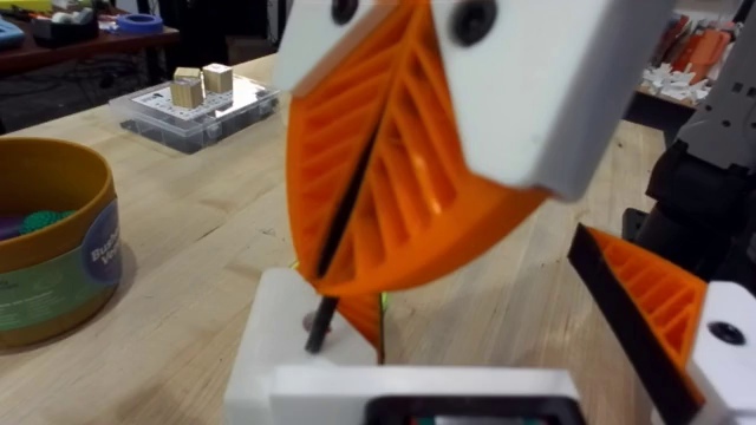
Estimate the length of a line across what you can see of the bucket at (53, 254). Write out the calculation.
Real size ≈ 14.6 cm
Opposite edges: (60, 141), (60, 333)
Apparent size = 333 - 141 = 192 px
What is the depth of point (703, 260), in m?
0.417
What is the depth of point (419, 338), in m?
0.348
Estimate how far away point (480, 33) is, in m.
0.096
